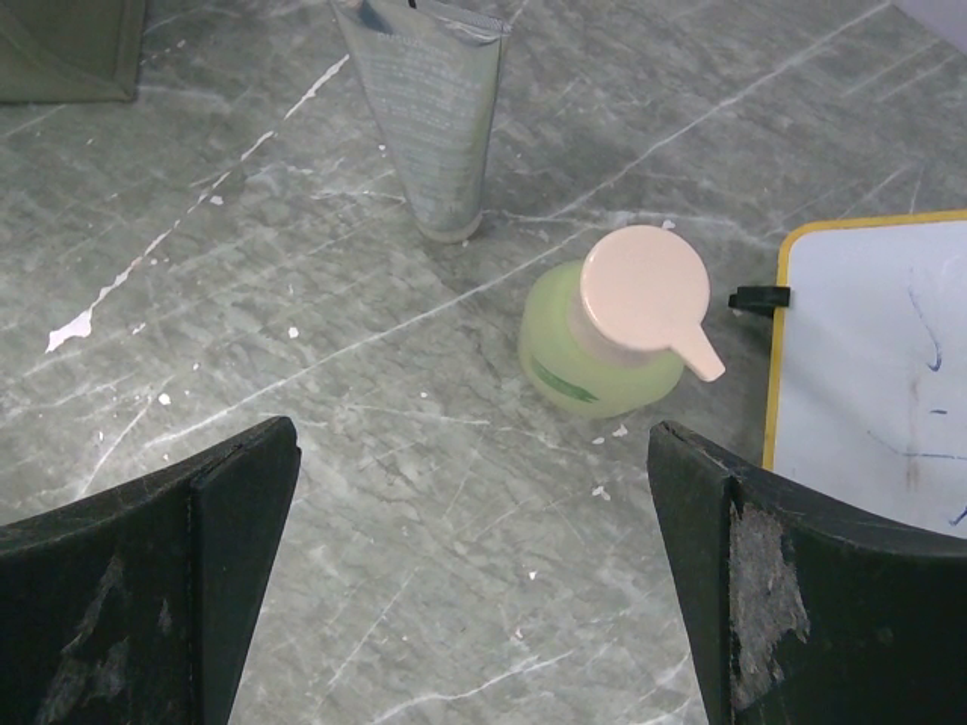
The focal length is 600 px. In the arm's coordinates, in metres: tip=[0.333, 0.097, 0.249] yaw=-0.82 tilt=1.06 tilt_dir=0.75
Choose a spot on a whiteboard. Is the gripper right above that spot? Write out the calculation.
Whiteboard: at (868, 404)
Spot straight below the gripper: (491, 450)
Gap right in the picture ≈ 0.218 m
Gap up in the picture ≈ 0.024 m
Picture right, in the arm's axes = (cos(yaw), sin(yaw)) = (cos(-0.82), sin(-0.82)) = (0.682, -0.731)
Picture up, in the arm's axes = (-sin(yaw), cos(yaw)) = (0.731, 0.682)
Move = gap right × picture right + gap up × picture up = 0.218 × (0.682, -0.731) + 0.024 × (0.731, 0.682) = (0.166, -0.143) m
Target = tip + move = (0.333, 0.097) + (0.166, -0.143) = (0.499, -0.046) m
Length of the move = √(0.166² + (-0.143)²) = 0.219 m
Lined up (within 0.02 m)? 0.219 ≥ 0.02, so no
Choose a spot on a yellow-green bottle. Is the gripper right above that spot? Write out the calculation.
Yellow-green bottle: at (612, 333)
Spot straight below the gripper: (491, 450)
Gap right in the picture ≈ 0.045 m
Gap up in the picture ≈ 0.037 m
Picture right, in the arm's axes = (cos(yaw), sin(yaw)) = (cos(-0.82), sin(-0.82)) = (0.682, -0.731)
Picture up, in the arm's axes = (-sin(yaw), cos(yaw)) = (0.731, 0.682)
Move = gap right × picture right + gap up × picture up = 0.045 × (0.682, -0.731) + 0.037 × (0.731, 0.682) = (0.058, -0.008) m
Target = tip + move = (0.333, 0.097) + (0.058, -0.008) = (0.391, 0.089) m
Length of the move = √(0.058² + (-0.008)²) = 0.059 m
Lined up (within 0.02 m)? 0.059 ≥ 0.02, so no
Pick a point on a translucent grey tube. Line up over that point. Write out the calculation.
Translucent grey tube: at (428, 59)
Spot straight below the gripper: (491, 450)
Gap right in the picture ≈ -0.025 m
Gap up in the picture ≈ 0.155 m
Picture right, in the arm's axes = (cos(yaw), sin(yaw)) = (cos(-0.82), sin(-0.82)) = (0.682, -0.731)
Picture up, in the arm's axes = (-sin(yaw), cos(yaw)) = (0.731, 0.682)
Move = gap right × picture right + gap up × picture up = -0.025 × (0.682, -0.731) + 0.155 × (0.731, 0.682) = (0.096, 0.124) m
Target = tip + move = (0.333, 0.097) + (0.096, 0.124) = (0.429, 0.221) m
Length of the move = √(0.096² + 0.124²) = 0.157 m
Lined up before the move (within 0.02 m)? 0.157 ≥ 0.02, so no
